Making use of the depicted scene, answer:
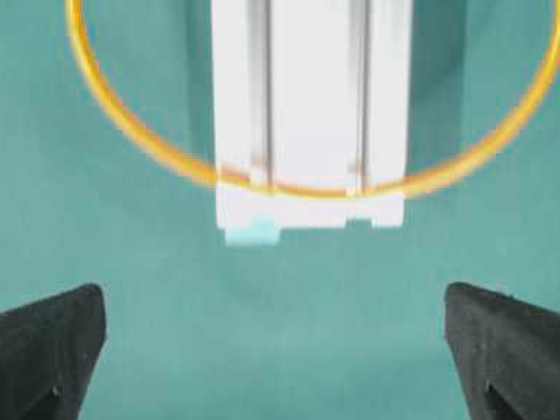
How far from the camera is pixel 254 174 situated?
0.321 metres

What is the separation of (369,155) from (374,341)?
9.2 cm

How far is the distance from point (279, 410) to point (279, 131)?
128 millimetres

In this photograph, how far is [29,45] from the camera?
0.330 metres

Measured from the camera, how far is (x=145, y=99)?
0.340 metres

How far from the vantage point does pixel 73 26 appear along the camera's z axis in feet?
0.986

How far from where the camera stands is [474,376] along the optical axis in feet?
0.468

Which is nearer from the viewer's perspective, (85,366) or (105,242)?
(85,366)

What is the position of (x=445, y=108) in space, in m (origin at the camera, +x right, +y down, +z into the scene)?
(0.060, -0.037, 0.348)

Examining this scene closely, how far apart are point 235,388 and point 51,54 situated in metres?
0.148

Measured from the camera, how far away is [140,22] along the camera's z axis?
12.94 inches

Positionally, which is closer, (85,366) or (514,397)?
(514,397)

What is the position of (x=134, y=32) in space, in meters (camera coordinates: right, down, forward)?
(-0.050, -0.061, 0.330)

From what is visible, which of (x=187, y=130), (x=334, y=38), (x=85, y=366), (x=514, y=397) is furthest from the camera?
(x=187, y=130)

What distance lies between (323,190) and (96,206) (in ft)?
0.288

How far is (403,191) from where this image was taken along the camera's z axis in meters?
0.325

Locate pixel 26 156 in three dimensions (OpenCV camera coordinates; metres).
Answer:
(-0.092, -0.019, 0.346)

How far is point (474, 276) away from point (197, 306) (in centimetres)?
10.9

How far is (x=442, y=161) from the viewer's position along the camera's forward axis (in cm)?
35.4

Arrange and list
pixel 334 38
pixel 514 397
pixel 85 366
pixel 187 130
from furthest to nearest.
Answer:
1. pixel 187 130
2. pixel 334 38
3. pixel 85 366
4. pixel 514 397

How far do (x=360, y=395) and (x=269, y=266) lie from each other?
2.70 inches

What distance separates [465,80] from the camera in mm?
344

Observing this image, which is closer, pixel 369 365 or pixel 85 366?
pixel 85 366
